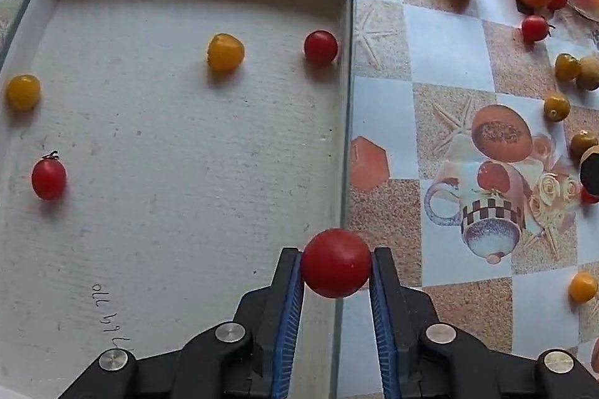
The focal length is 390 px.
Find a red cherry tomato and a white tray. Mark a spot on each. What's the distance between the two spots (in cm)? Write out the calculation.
Red cherry tomato: at (338, 256), depth ≈ 11.1 cm
White tray: at (195, 174), depth ≈ 19.4 cm
Difference in the image plane ≈ 7.7 cm
Depth difference = 19.4 − 11.1 = 8.3 cm
Total distance = √(difference in the image plane² + depth difference²) = √(7.7² + 8.3²) = 11.3 cm
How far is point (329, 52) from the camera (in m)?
0.21
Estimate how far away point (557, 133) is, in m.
0.26
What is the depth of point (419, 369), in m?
0.07
